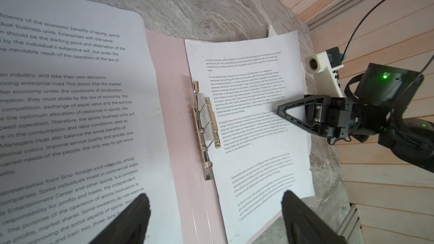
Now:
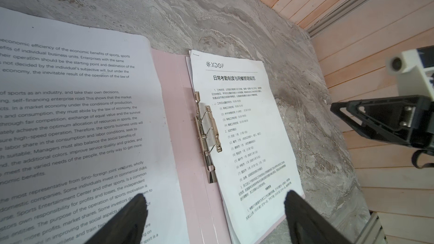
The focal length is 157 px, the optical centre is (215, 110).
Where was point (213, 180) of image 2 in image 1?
[209, 177]
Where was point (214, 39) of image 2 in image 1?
[215, 24]
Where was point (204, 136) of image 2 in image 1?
[202, 130]
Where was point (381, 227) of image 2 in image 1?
[358, 217]
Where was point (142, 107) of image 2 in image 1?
[134, 96]
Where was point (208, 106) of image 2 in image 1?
[207, 98]
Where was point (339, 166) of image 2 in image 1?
[327, 161]
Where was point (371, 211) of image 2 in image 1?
[351, 204]
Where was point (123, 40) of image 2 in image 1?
[112, 16]
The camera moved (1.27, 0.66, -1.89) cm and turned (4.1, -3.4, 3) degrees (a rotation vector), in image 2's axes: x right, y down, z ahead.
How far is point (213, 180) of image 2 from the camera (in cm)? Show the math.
Match in image 1: (209, 177)
Lens distortion: small, but non-square pixels can throw off triangulation
Depth by eye ≈ 23.5 cm
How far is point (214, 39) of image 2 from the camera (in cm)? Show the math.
Match in image 1: (215, 24)
Lens distortion: small, but non-square pixels can throw off triangulation
Depth by eye ≈ 33.4 cm
